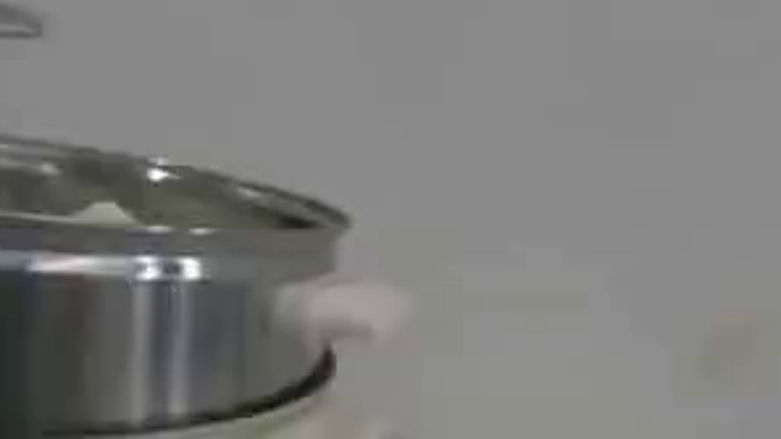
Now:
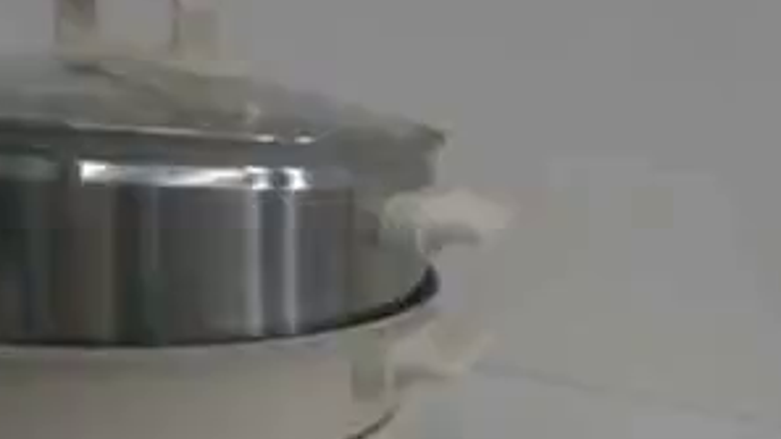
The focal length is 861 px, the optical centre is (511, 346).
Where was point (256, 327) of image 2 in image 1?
[138, 417]
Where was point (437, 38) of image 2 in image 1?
[358, 108]
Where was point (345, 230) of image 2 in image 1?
[238, 320]
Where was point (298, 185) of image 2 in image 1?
[192, 275]
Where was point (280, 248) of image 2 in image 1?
[165, 339]
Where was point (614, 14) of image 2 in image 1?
[533, 101]
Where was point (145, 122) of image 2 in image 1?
[30, 203]
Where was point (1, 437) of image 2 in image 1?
out of view
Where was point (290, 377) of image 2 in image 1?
out of view
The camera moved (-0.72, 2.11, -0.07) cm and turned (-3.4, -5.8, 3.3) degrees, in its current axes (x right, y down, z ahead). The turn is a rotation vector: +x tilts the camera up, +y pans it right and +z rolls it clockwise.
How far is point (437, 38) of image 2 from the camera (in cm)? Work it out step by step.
Same point in image 1: (358, 108)
Lens distortion: small
Without the rotation = (358, 108) rotated by (3.4, 5.8, -3.3) degrees = (430, 63)
Shift in y = 63 - 38 = 25 px
Pixels from centre = 63 - 346 = -283 px
Depth = (focal length * move down - pixels from centre * move ahead) / shift = (861 * 2.11 - (-283) * (-0.07)) / 25 = (1816.71 - 19.81) / 25 = 1796.9 / 25 = 71.9 cm
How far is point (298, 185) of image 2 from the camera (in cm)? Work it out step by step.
Same point in image 1: (192, 275)
Lens distortion: small
Without the rotation = (192, 275) rotated by (3.4, 5.8, -3.3) degrees = (281, 242)
Shift in y = 242 - 185 = 57 px
Pixels from centre = 242 - 346 = -104 px
Depth = (focal length * move down - pixels from centre * move ahead) / shift = (861 * 2.11 - (-104) * (-0.07)) / 57 = (1816.71 - 7.28) / 57 = 1809.43 / 57 = 31.7 cm
